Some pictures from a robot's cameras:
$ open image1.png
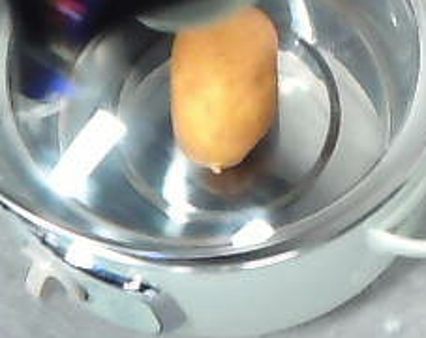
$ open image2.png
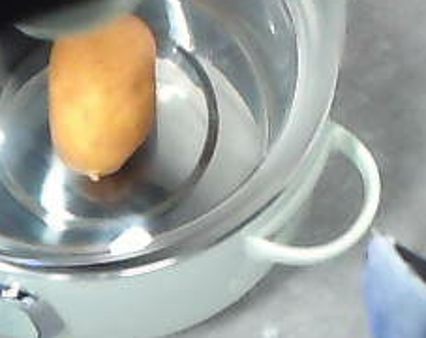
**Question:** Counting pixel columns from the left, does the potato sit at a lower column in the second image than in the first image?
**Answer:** yes

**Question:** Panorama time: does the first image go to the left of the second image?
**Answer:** yes

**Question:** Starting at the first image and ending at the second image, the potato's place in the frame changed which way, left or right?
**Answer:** left

